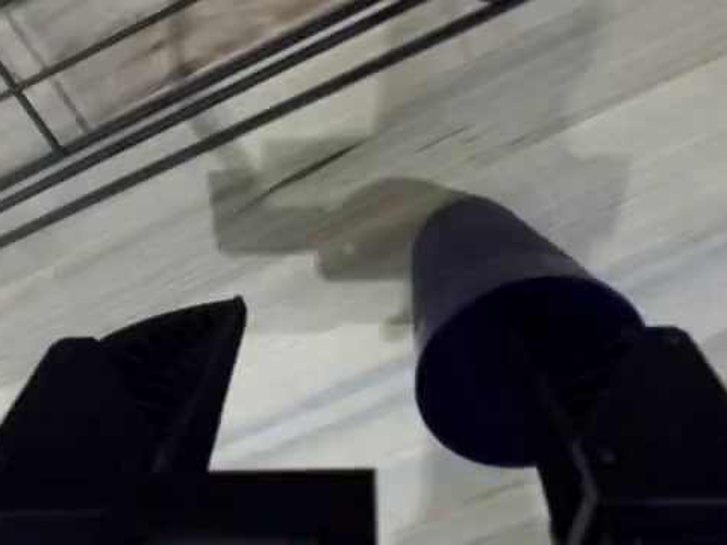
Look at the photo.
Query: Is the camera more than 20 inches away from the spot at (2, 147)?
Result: No
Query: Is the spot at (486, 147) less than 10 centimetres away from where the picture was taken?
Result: No
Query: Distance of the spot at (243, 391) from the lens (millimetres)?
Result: 303 millimetres
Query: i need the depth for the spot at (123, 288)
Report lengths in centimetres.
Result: 27.3 centimetres
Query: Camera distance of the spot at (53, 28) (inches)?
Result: 8.7 inches
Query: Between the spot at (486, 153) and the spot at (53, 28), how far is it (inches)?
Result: 7.4 inches
